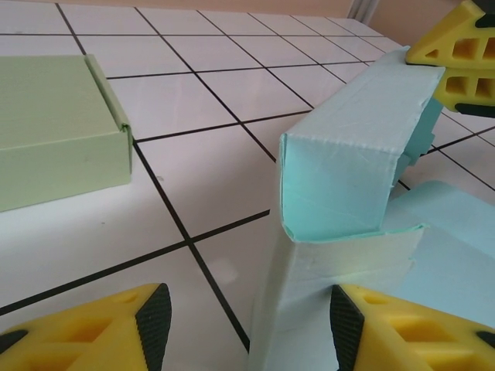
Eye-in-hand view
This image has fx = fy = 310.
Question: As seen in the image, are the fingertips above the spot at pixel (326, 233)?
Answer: no

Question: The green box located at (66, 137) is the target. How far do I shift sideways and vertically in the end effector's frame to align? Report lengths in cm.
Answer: 10.1 cm to the left, 2.3 cm up

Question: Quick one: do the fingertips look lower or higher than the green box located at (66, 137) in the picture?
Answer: lower

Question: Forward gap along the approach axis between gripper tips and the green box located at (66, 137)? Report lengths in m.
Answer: 0.092 m

